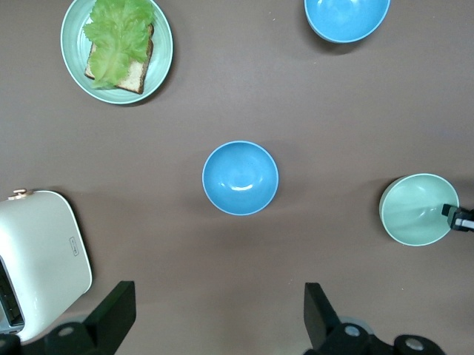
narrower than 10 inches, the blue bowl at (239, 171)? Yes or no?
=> yes
